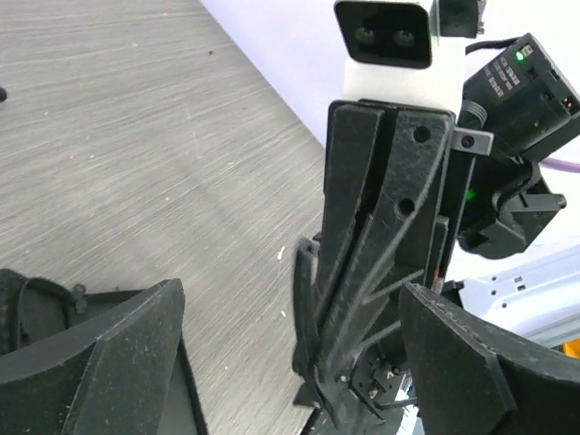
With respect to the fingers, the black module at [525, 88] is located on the right.
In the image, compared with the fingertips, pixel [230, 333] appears lower.
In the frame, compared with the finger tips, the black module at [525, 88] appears higher.
